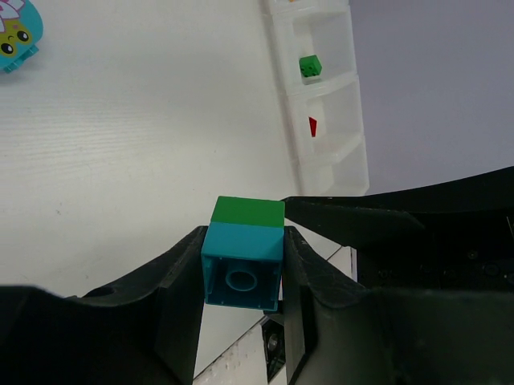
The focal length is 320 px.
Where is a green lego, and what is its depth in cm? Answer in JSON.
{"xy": [311, 67], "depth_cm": 56.8}
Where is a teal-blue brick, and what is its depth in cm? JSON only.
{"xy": [242, 254], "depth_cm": 12.0}
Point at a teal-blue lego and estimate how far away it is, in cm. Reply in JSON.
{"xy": [20, 18], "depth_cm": 21.8}
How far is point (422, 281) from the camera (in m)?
0.172
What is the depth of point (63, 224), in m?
0.277
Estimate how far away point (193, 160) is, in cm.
39.0
